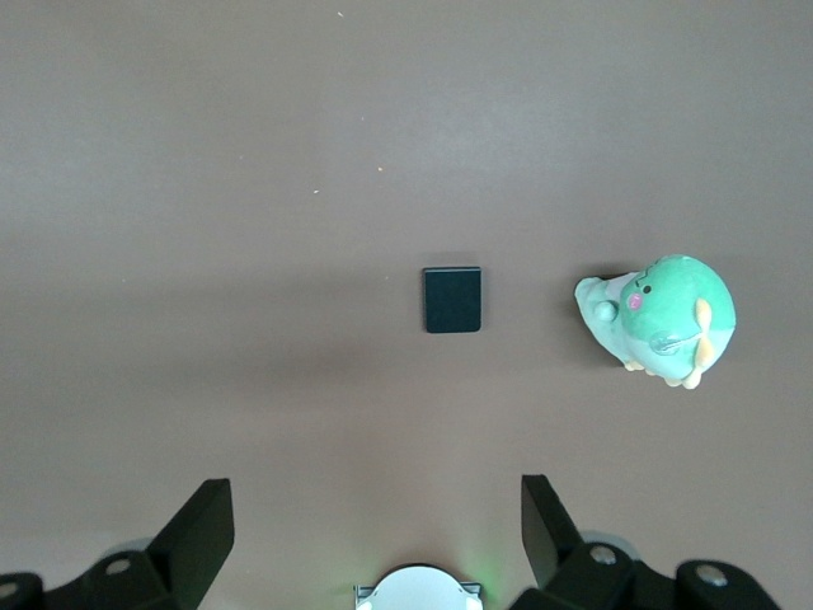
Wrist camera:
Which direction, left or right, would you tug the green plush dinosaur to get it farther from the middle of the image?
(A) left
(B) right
(B) right
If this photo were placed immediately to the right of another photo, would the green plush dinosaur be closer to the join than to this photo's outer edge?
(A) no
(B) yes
(A) no
